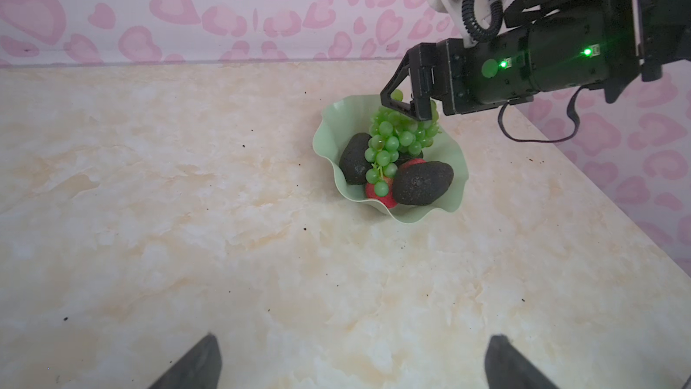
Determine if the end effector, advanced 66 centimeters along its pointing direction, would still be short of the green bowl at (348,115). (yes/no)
No.
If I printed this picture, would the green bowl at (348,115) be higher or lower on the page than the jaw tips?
Higher.
